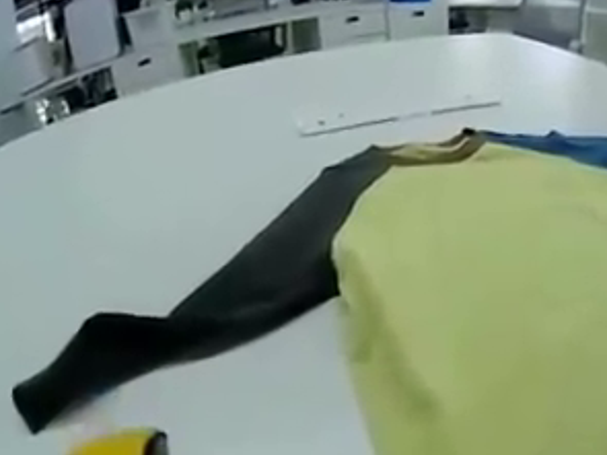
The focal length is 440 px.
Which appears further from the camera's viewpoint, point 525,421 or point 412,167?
point 412,167

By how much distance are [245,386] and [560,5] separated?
115.43 inches

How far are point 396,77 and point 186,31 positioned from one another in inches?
81.49

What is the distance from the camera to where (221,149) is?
56.7cm

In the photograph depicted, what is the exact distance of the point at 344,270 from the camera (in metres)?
0.291

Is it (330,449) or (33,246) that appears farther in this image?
(33,246)

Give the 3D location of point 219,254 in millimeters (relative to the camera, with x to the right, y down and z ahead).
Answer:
(-71, 21, 358)

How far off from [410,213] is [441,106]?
304 mm

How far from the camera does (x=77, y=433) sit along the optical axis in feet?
0.738

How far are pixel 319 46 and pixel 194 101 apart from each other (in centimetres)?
174.5

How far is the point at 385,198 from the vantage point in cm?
37.8

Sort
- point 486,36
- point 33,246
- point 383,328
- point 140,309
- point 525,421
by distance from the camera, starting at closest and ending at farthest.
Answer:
point 525,421
point 383,328
point 140,309
point 33,246
point 486,36

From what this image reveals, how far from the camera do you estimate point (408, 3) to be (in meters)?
2.391

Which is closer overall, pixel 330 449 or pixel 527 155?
pixel 330 449

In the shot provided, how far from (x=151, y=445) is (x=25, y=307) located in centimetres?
34.0

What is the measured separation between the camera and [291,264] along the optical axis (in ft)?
1.036

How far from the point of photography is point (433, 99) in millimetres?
615

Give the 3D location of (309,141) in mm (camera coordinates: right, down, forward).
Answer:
(6, -108, 538)

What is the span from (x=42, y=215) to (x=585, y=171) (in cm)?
65.8

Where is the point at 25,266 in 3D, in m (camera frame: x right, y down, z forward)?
(-0.314, 0.036, 0.409)

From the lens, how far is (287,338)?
10.49 inches

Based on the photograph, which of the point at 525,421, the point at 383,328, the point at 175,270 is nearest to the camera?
the point at 525,421

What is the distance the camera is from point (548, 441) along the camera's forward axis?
16.8 cm
